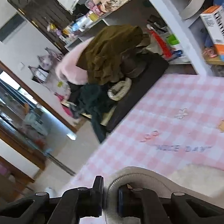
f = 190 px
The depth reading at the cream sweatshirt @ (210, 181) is 304 mm.
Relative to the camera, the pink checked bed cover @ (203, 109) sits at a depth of 450 mm.
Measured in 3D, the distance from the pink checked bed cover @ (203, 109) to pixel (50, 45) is 2594 mm.
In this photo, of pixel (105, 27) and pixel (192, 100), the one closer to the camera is pixel (192, 100).
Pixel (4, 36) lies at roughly 2277 mm from the camera.
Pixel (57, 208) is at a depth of 69 mm.
